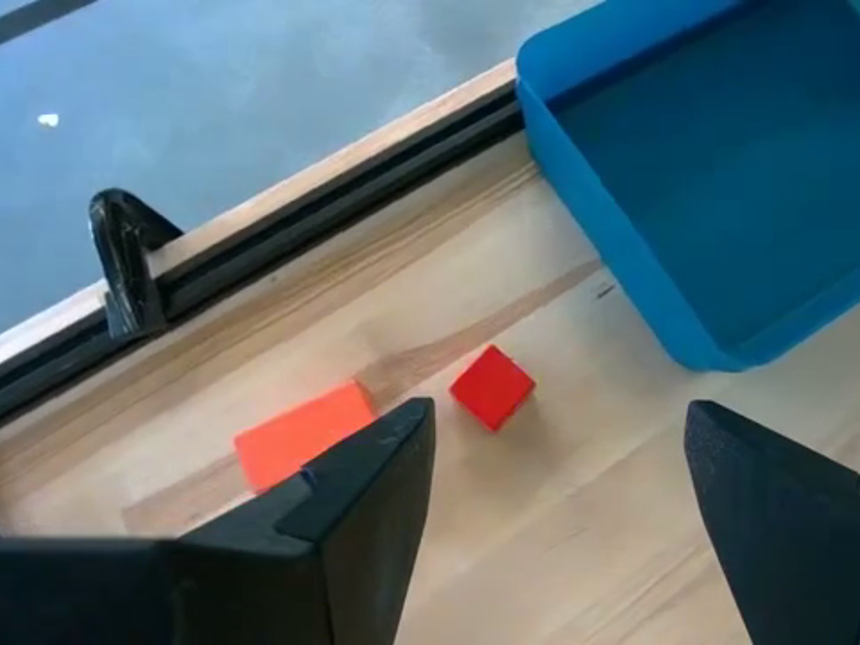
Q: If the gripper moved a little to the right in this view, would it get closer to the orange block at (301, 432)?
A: no
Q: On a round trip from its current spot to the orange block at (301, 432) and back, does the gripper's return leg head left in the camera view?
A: no
